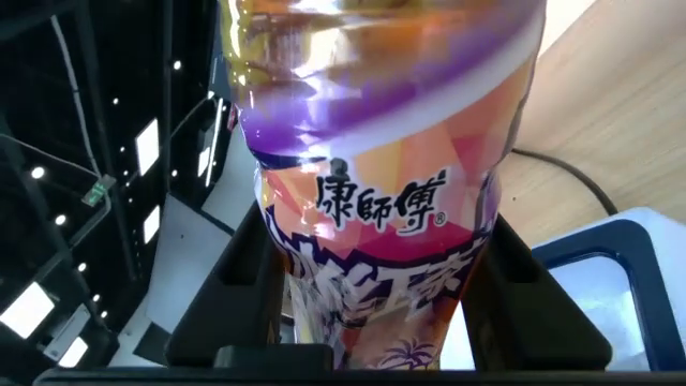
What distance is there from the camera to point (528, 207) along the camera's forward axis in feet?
1.048

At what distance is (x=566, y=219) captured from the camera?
271mm

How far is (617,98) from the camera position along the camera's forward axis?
0.924 ft

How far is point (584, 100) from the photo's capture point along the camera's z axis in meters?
0.317

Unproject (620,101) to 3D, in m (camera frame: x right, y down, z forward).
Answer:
(0.220, -0.073, 0.278)

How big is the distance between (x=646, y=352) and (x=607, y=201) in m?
0.155

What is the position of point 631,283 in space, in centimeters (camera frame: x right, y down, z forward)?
(11.1, 3.5, 13.4)

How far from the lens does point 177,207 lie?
583mm

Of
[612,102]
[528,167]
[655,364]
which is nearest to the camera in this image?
[655,364]

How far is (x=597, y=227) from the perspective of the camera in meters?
0.157

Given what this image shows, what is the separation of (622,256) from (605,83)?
0.758 feet

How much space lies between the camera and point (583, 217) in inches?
10.13

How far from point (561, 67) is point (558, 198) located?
0.558 feet

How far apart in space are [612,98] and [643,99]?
0.030 meters

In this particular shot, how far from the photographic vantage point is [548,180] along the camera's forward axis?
0.311 meters

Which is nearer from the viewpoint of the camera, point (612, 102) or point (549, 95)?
point (612, 102)

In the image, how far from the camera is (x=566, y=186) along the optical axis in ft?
0.949

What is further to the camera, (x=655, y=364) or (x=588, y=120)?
(x=588, y=120)

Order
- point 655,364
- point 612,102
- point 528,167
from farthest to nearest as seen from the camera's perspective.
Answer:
point 528,167 > point 612,102 > point 655,364

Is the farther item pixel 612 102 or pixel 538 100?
pixel 538 100

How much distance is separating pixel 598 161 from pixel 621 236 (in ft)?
0.511

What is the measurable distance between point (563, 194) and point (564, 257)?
0.144m

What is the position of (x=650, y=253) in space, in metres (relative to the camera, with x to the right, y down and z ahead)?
(0.115, 0.023, 0.131)
